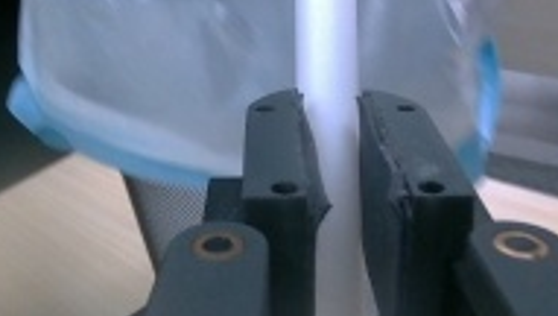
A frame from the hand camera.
**Question:** Is the pale blue-white bag seen at (211, 30) less than 50 centimeters out from the lens? (Y/N)
**Answer:** Y

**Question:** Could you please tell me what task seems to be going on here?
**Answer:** Possibly putting something in a bin

**Question:** Looking at this photo, is point (284, 250) or point (287, 106) farther from where the picture was taken?
**Answer:** point (287, 106)

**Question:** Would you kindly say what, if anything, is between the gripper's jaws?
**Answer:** A smooth, white, rod-like object is between the jaws.

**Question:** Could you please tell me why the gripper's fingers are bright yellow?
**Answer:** The gripper's fingers are actually dark grey or black, not bright yellow.

**Question:** Estimate the real-world distance between point (115, 223) and the pale blue-white bag seen at (211, 30).
**Answer:** approx. 37.5 centimeters

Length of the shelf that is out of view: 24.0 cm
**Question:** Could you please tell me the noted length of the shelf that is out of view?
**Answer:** 24.0 cm

